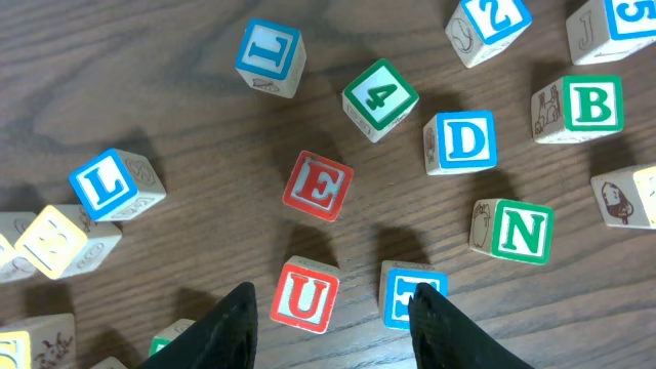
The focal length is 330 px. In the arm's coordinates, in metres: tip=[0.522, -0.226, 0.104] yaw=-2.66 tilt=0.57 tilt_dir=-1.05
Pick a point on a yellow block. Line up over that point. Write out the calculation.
Yellow block: at (51, 241)
Spot straight below the gripper: (332, 264)
Gap right in the picture ≈ -0.151 m
Gap up in the picture ≈ 0.010 m
Picture right, in the arm's axes = (cos(yaw), sin(yaw)) = (cos(-2.66), sin(-2.66)) = (-0.886, -0.463)
Picture up, in the arm's axes = (-sin(yaw), cos(yaw)) = (0.463, -0.886)
Move = gap right × picture right + gap up × picture up = -0.151 × (-0.886, -0.463) + 0.010 × (0.463, -0.886) = (0.138, 0.061) m
Target = tip + move = (0.522, -0.226) + (0.138, 0.061) = (0.660, -0.165) m
Distance to move = √(0.138² + 0.061²) = 0.151 m
Lined up to begin with (within 0.02 m)? 0.151 ≥ 0.02, so no
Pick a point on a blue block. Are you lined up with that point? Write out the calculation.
Blue block: at (106, 189)
Spot straight below the gripper: (332, 264)
Gap right in the picture ≈ -0.123 m
Gap up in the picture ≈ 0.039 m
Picture right, in the arm's axes = (cos(yaw), sin(yaw)) = (cos(-2.66), sin(-2.66)) = (-0.886, -0.463)
Picture up, in the arm's axes = (-sin(yaw), cos(yaw)) = (0.463, -0.886)
Move = gap right × picture right + gap up × picture up = -0.123 × (-0.886, -0.463) + 0.039 × (0.463, -0.886) = (0.127, 0.022) m
Target = tip + move = (0.522, -0.226) + (0.127, 0.022) = (0.649, -0.204) m
Distance to move = √(0.127² + 0.022²) = 0.129 m
Lined up (within 0.02 m)? 0.129 ≥ 0.02, so no
